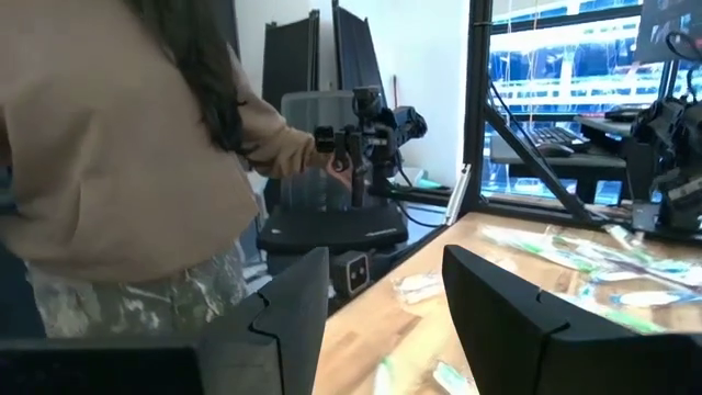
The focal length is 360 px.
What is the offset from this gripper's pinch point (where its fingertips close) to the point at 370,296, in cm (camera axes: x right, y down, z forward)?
(0.5, 11.2, 36.0)

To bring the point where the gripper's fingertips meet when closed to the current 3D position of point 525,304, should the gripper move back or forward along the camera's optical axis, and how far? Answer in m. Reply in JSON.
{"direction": "back", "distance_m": 0.041}

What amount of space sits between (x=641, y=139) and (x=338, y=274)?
0.75 metres

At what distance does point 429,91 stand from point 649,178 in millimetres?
2856

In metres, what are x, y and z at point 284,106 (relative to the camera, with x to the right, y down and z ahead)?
(-0.338, -0.415, 1.628)

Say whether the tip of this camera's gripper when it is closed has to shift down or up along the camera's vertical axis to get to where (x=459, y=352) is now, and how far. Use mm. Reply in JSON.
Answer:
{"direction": "down", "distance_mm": 140}

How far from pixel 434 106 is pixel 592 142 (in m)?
2.51

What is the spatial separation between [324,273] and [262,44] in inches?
141.44

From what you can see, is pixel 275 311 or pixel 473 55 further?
pixel 473 55

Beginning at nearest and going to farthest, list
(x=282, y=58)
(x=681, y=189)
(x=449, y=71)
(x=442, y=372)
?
(x=442, y=372) < (x=681, y=189) < (x=282, y=58) < (x=449, y=71)

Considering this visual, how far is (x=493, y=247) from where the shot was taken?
0.61 metres

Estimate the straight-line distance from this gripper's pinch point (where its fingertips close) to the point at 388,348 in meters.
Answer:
0.30

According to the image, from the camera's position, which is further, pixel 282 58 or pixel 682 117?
pixel 282 58

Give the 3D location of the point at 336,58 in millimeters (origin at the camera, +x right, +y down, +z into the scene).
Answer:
(-178, -1116, 2851)

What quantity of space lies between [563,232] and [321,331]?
0.68 meters

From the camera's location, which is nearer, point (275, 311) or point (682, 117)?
point (275, 311)

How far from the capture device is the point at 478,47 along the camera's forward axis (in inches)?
28.05

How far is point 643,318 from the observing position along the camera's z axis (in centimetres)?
40.5

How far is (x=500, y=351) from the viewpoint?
72 millimetres

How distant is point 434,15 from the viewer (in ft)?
11.03

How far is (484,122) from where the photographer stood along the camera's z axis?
75.1 centimetres

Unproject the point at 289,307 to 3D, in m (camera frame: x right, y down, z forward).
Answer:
(-0.013, 0.021, 0.066)

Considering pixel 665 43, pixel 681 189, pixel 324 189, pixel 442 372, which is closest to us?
pixel 442 372

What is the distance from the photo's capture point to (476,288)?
0.08 metres

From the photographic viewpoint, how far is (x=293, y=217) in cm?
155.2

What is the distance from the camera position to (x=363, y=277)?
1.578ft

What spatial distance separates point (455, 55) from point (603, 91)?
1.35m
